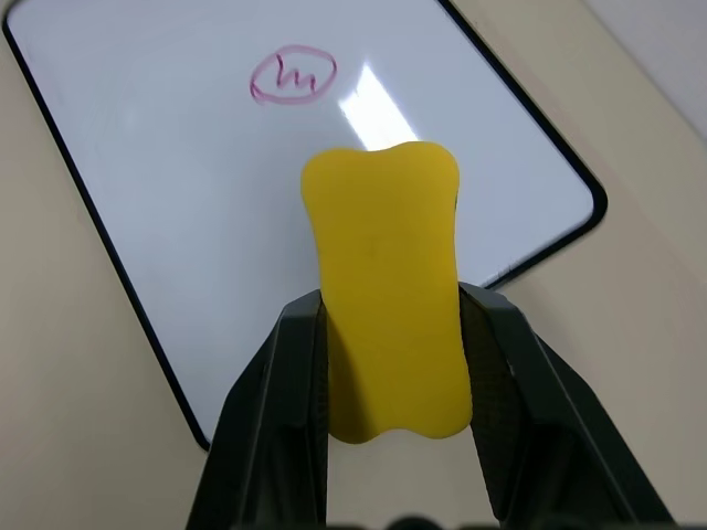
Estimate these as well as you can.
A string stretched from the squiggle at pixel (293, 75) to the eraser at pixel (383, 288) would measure 14.4 centimeters.
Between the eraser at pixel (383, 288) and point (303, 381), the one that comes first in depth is point (303, 381).
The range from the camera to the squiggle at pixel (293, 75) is 19.8 centimeters.
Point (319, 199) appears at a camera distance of 9.6 centimeters.
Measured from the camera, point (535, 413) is 6.2 centimeters away.
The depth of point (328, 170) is 9.7 centimeters.
